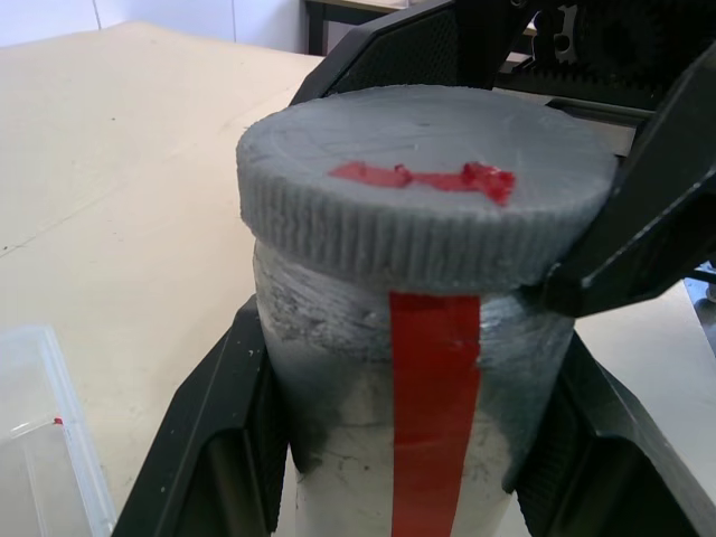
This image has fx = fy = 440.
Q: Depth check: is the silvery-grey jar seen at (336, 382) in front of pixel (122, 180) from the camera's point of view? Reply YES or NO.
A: YES
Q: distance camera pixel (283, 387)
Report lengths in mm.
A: 66 mm
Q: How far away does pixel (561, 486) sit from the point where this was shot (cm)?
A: 6.1 cm
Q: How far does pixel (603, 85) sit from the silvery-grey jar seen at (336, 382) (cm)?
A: 9.8 cm
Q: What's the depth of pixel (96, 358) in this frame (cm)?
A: 19.2 cm
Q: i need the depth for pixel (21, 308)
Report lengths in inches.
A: 8.4 in
